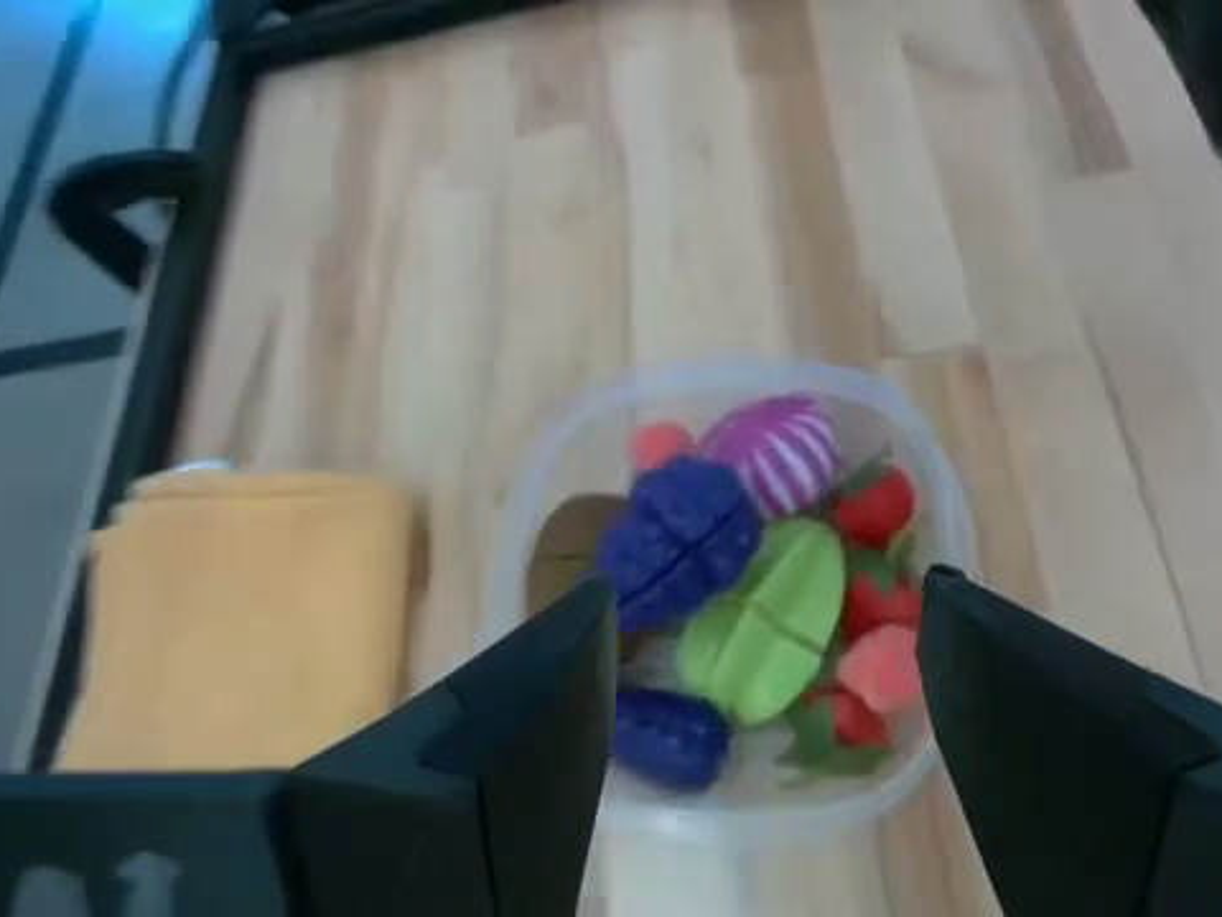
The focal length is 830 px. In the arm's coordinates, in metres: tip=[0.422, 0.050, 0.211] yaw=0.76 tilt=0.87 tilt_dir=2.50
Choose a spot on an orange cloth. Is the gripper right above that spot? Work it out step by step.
Orange cloth: at (250, 571)
Spot straight below the gripper: (830, 795)
Gap right in the picture ≈ -0.234 m
Gap up in the picture ≈ 0.094 m
Picture right, in the arm's axes = (cos(yaw), sin(yaw)) = (cos(0.76), sin(0.76)) = (0.725, 0.689)
Picture up, in the arm's axes = (-sin(yaw), cos(yaw)) = (-0.689, 0.725)
Move = gap right × picture right + gap up × picture up = -0.234 × (0.725, 0.689) + 0.094 × (-0.689, 0.725) = (-0.234, -0.093) m
New position = tip + move = (0.422, 0.050) + (-0.234, -0.093) = (0.188, -0.043) m
Length of the move = √((-0.234)² + (-0.093)²) = 0.252 m
Lined up (within 0.02 m)? 0.252 ≥ 0.02, so no
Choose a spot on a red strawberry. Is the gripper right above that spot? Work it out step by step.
Red strawberry: at (871, 510)
Spot straight below the gripper: (830, 795)
Gap right in the picture ≈ 0.024 m
Gap up in the picture ≈ 0.098 m
Picture right, in the arm's axes = (cos(yaw), sin(yaw)) = (cos(0.76), sin(0.76)) = (0.725, 0.689)
Picture up, in the arm's axes = (-sin(yaw), cos(yaw)) = (-0.689, 0.725)
Move = gap right × picture right + gap up × picture up = 0.024 × (0.725, 0.689) + 0.098 × (-0.689, 0.725) = (-0.050, 0.088) m
New position = tip + move = (0.422, 0.050) + (-0.050, 0.088) = (0.372, 0.138) m
Length of the move = √((-0.050)² + 0.088²) = 0.101 m
Lined up (within 0.02 m)? 0.101 ≥ 0.02, so no
